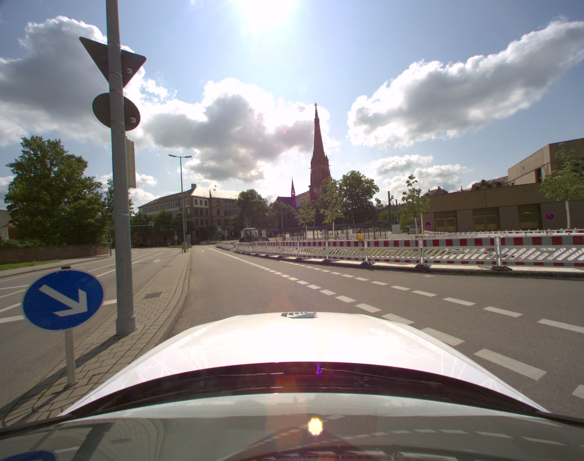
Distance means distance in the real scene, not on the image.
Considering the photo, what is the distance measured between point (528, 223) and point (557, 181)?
7.89 m

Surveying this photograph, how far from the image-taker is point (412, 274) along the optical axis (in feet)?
23.4

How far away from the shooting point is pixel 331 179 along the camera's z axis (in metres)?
17.3

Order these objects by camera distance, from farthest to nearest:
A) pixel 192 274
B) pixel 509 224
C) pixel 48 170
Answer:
pixel 48 170, pixel 509 224, pixel 192 274

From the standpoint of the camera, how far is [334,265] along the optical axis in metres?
9.95

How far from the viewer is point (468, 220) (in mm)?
20223

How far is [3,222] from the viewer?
67419 mm

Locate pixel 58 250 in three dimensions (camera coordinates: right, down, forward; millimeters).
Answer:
(-38155, 3361, 35085)

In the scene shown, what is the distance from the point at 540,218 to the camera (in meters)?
18.1

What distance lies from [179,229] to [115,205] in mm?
34611

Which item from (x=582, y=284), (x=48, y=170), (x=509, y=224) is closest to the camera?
(x=582, y=284)

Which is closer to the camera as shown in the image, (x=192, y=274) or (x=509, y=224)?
(x=192, y=274)

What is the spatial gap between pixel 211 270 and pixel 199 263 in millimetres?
4280

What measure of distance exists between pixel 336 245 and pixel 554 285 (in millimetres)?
6964

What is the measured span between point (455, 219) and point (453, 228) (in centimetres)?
84

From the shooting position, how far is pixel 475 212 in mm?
20221

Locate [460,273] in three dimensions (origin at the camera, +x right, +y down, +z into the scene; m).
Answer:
(5.44, 1.45, 7.24)

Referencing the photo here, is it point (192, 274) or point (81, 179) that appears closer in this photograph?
point (192, 274)

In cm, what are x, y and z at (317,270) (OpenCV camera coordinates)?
(86, 163, 872)

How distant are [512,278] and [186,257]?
19764 millimetres

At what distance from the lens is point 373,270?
858 cm

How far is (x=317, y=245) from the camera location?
459 inches

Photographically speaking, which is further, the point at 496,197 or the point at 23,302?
the point at 496,197
